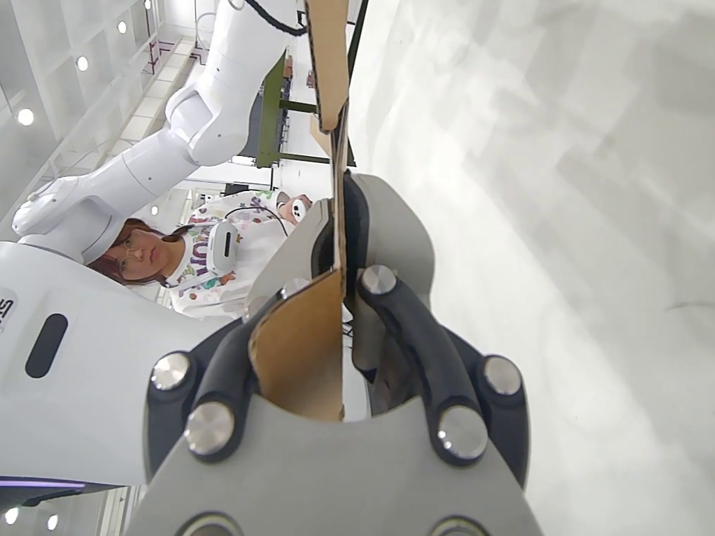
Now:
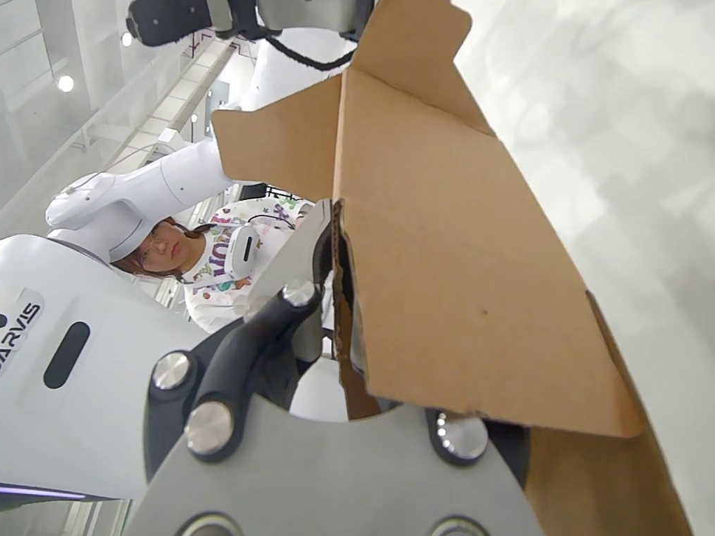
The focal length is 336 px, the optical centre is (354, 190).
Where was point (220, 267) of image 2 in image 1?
[203, 266]
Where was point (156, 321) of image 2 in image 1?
[136, 309]
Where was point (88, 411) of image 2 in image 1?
[75, 397]
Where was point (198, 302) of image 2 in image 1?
[185, 304]
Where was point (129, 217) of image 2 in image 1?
[98, 215]
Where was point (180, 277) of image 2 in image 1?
[163, 282]
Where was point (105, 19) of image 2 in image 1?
[58, 45]
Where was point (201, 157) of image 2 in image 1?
[163, 143]
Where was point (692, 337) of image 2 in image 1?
[602, 196]
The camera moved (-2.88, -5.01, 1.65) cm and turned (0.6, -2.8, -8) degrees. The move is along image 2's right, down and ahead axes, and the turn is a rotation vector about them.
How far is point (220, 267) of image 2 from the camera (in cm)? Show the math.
Match in image 1: (203, 266)
Lens distortion: small
With the camera's turn undone = (203, 266) rotated by (-0.6, 2.8, 8) degrees = (213, 248)
Disparity in y = 248 − 267 = -19 px
Pixels from centre = 248 − 190 = 58 px
Depth = (focal length × move down − pixels from centre × move ahead) / disparity = (336 × (-5.01) − 58 × 1.65) / (-19) = (-1683.36 − 95.7) / (-19) = -1779.06 / (-19) = 93.6 cm
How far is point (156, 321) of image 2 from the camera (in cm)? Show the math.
Match in image 1: (136, 309)
Lens distortion: too large to triangulate
Depth ≈ 42.2 cm
